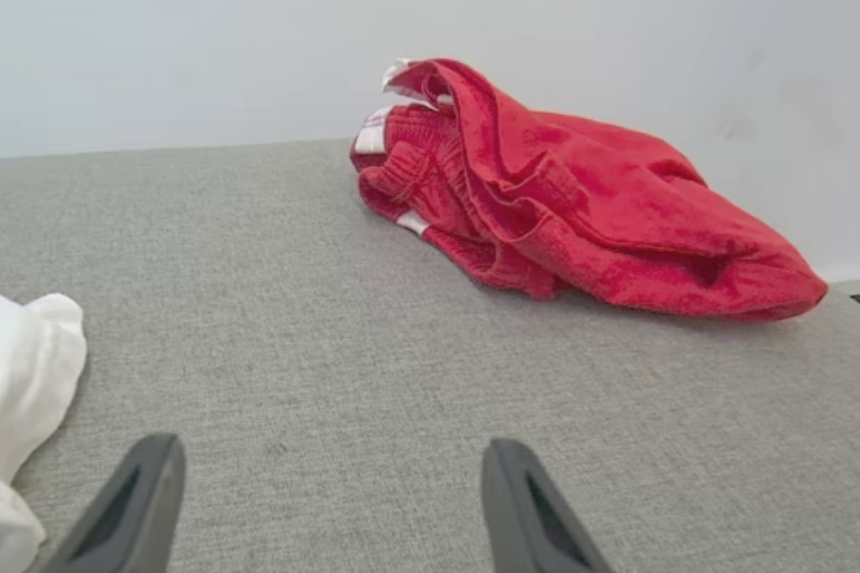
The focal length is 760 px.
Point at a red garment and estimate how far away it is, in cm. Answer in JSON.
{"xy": [551, 198], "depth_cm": 27.7}
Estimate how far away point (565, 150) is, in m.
0.30
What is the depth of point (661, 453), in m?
0.23
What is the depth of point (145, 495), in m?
0.09
